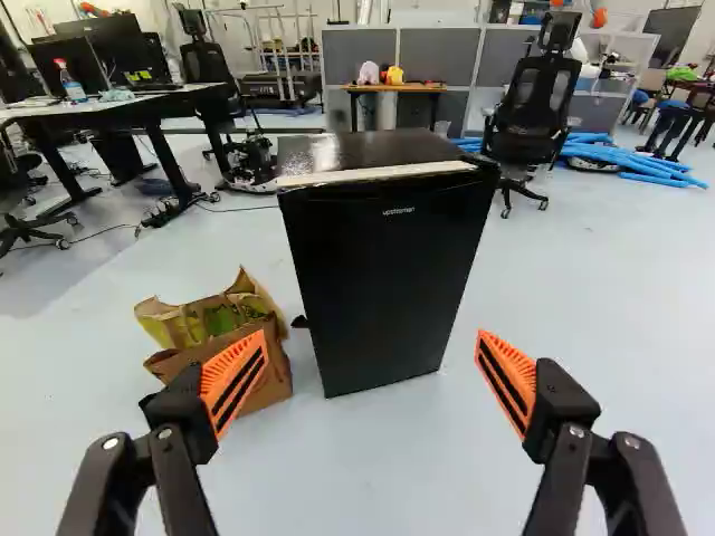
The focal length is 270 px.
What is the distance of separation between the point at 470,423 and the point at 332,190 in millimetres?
880

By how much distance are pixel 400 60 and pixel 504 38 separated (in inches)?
38.86

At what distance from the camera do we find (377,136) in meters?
0.744

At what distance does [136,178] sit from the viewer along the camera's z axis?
2.692 metres

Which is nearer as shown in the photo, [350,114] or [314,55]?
[350,114]

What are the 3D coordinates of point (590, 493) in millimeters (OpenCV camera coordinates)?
(666, 640, 772)

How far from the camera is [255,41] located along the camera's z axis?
5.473 meters

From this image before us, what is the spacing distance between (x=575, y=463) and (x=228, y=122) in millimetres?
3168

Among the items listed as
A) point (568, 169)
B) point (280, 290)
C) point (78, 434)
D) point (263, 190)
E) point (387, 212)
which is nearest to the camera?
point (387, 212)

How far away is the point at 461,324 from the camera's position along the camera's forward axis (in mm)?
1229

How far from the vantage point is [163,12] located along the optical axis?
204.12 inches

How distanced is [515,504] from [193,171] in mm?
3472

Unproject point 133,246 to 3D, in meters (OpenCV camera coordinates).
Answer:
(-1.554, -0.224, 1.736)

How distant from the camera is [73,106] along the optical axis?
1404mm

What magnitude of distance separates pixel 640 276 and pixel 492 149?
1285 mm

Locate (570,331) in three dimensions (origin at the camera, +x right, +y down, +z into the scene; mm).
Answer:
(916, 232, 1199)

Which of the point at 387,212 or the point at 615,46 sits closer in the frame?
the point at 387,212

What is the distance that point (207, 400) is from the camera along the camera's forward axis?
0.390 feet

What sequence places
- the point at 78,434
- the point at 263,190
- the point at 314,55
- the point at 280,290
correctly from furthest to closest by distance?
the point at 314,55
the point at 263,190
the point at 280,290
the point at 78,434

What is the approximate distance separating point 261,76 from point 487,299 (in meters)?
5.282

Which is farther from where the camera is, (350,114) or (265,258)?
(350,114)

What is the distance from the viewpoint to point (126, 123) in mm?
1479

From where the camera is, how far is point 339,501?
2.449ft
